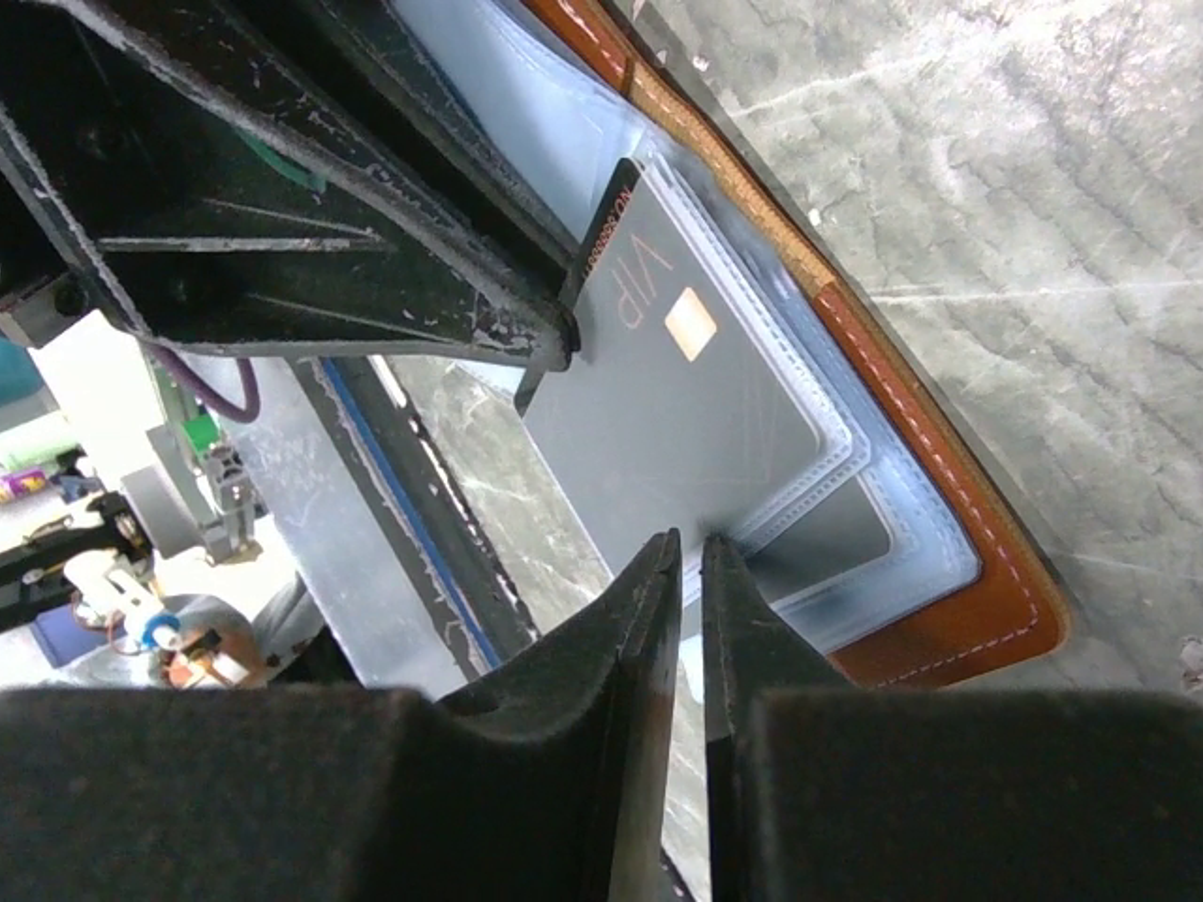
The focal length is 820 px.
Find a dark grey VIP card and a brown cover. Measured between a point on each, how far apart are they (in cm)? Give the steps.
Dark grey VIP card: pixel (675, 436), depth ≈ 14.7 cm
Brown cover: pixel (991, 624), depth ≈ 11.5 cm
Offset in the image plane ≈ 5.4 cm
Depth offset = 14.7 - 11.5 = 3.2 cm
Straight-line distance = √(offset in the image plane² + depth offset²) = √(5.4² + 3.2²) = 6.3 cm
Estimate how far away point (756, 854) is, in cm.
3.0
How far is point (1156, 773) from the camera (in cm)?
3.1
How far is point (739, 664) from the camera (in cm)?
8.4
